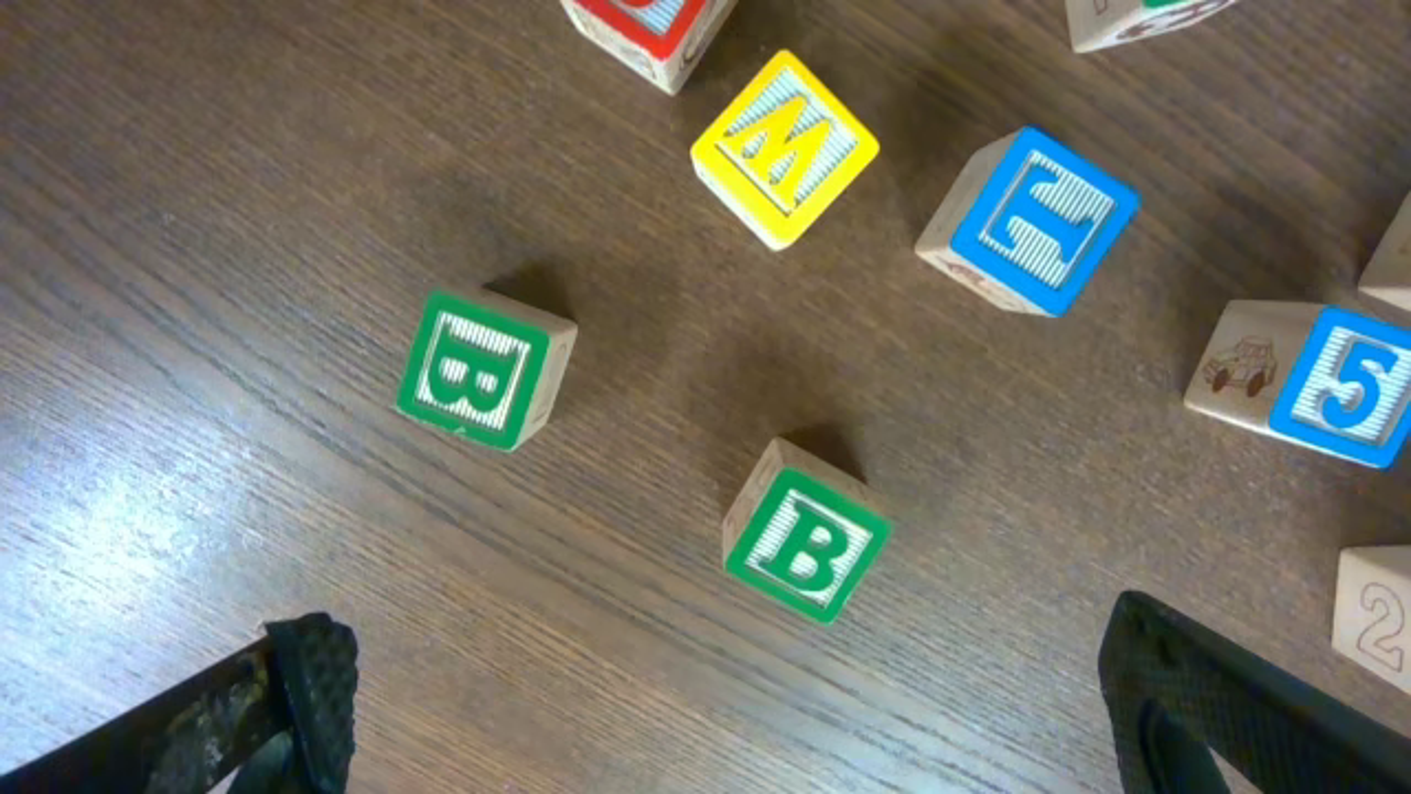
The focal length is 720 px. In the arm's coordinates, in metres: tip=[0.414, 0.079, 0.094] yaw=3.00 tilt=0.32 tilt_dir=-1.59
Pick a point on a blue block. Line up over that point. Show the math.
Blue block: pixel (1339, 411)
Where the gripper would land: (717, 469)
Gap right in the picture ≈ 0.139 m
Gap up in the picture ≈ 0.024 m
Picture right, in the arm's axes = (cos(yaw), sin(yaw)) = (cos(3.00), sin(3.00)) = (-0.990, 0.141)
Picture up, in the arm's axes = (-sin(yaw), cos(yaw)) = (-0.141, -0.990)
Move = gap right × picture right + gap up × picture up = 0.139 × (-0.990, 0.141) + 0.024 × (-0.141, -0.990) = (-0.141, -0.004) m
New position = tip + move = (0.414, 0.079) + (-0.141, -0.004) = (0.273, 0.075) m
Distance to move = √((-0.141)² + (-0.004)²) = 0.141 m
Lined up already (within 0.02 m)? 0.141 ≥ 0.02, so no
